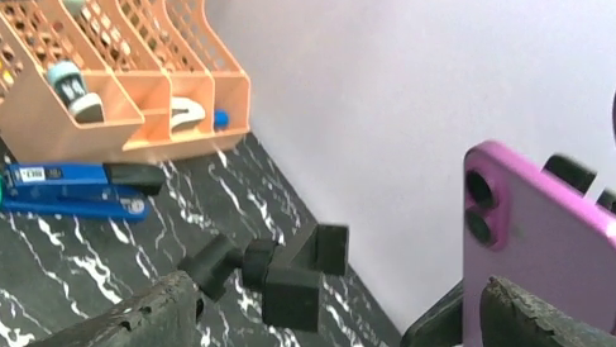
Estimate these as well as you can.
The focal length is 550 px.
If a torch held at the camera lights two identical objects, which ends up lit more strongly, the blue stapler or the purple-edged phone? Return JSON.
=> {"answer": "the purple-edged phone"}
Which of the blue stapler or the purple-edged phone would a ball rolled straight from the camera at constant speed take longer to hit, if aimed at each in turn? Return JSON.
=> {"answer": "the blue stapler"}
If a plan requires the purple-edged phone to be left of the gripper in the camera view, is that requirement met? Return JSON.
=> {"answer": "no"}
If the two objects switched spots, which would shift left in the camera's view, the purple-edged phone or the blue stapler? Return JSON.
=> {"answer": "the purple-edged phone"}
